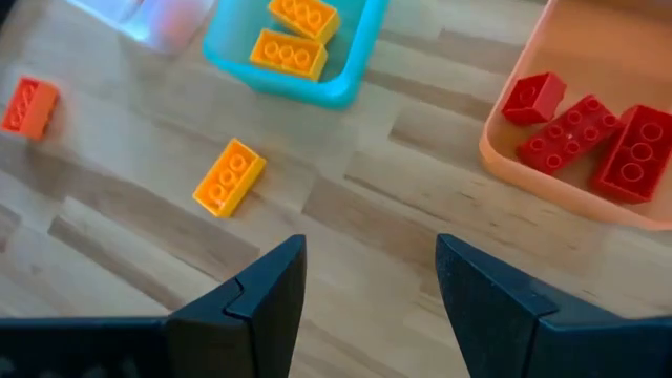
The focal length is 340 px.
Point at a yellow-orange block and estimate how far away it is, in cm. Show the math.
Pixel: (228, 175)
Opposite edges: (208, 210), (251, 149)
Span in pixels = √((251 - 208)² + (210 - 149)²) = 75 px
True span ≈ 6.6 cm
Distance = focal length · true span / span in pixels = 340 · 6.6 / 75 = 29.9 cm
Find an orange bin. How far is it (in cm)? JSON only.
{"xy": [509, 145], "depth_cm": 27.9}
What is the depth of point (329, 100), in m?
0.28
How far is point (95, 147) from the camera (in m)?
0.37
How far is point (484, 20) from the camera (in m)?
0.30
